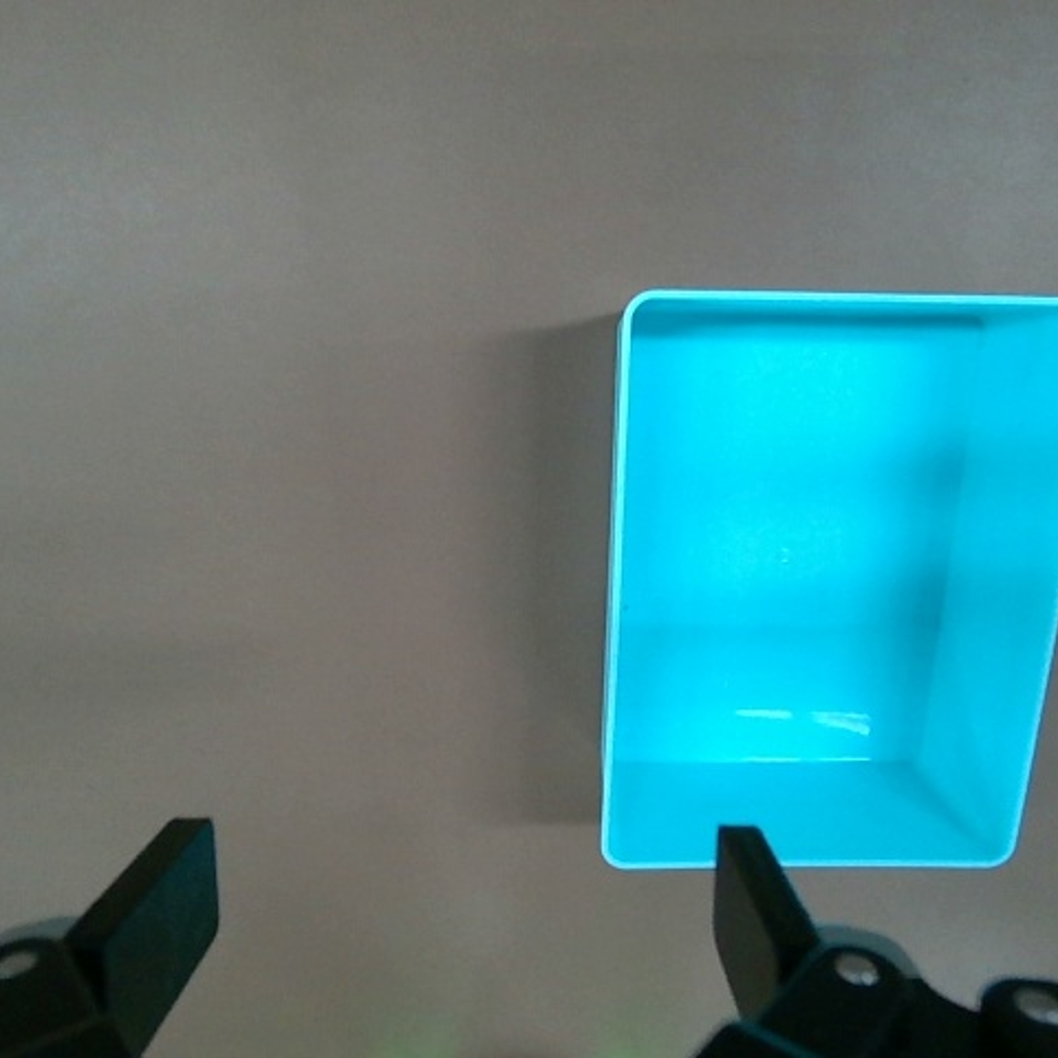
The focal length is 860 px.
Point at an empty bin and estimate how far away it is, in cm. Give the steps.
Position in the image: (640, 554)
Edge pixels: (847, 868), (866, 297)
Size in pixels = √((866 - 847)² + (868 - 297)²) = 571 px
Physical size ≈ 33.9 cm
Depth = focal length × physical size / size in pixels = 860 × 33.9 / 571 = 51.1 cm
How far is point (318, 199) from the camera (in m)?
0.482
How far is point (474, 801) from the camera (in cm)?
58.7
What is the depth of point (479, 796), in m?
0.586
